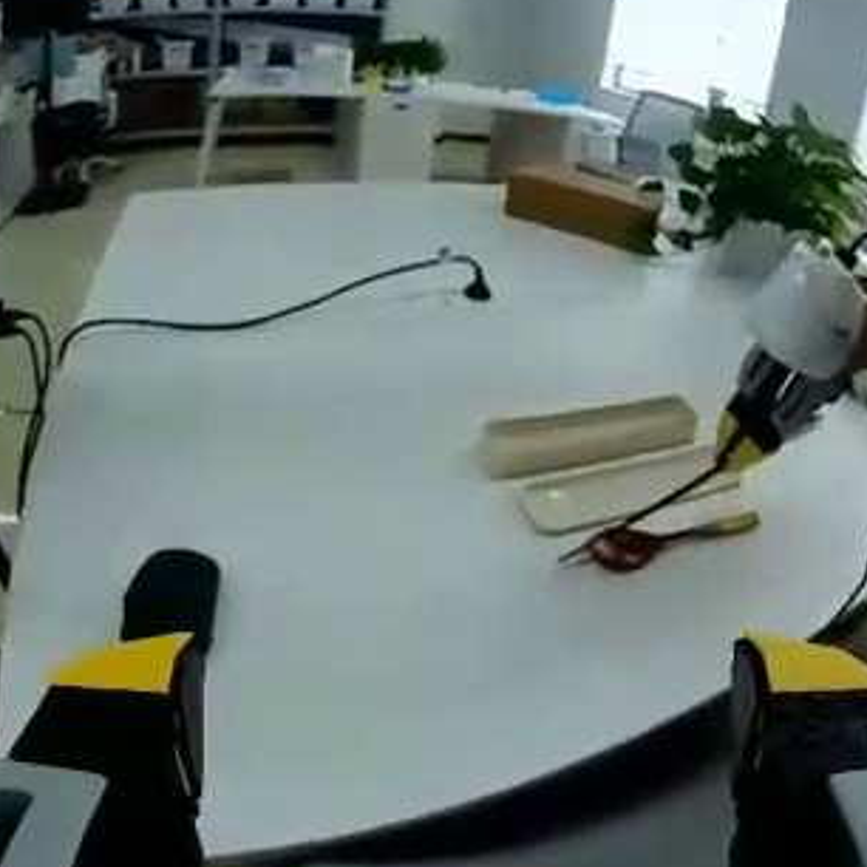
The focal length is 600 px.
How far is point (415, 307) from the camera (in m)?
0.783
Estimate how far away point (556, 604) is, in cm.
41.3
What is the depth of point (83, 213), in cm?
321.6
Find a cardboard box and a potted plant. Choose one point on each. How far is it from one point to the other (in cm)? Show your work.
Cardboard box: at (559, 196), depth ≈ 114.7 cm
Potted plant: at (769, 182), depth ≈ 105.7 cm
Difference in the image plane ≈ 41.4 cm
Depth difference = 114.7 − 105.7 = 9.0 cm
Straight-line distance = √(difference in the image plane² + depth difference²) = √(41.4² + 9.0²) = 42.4 cm
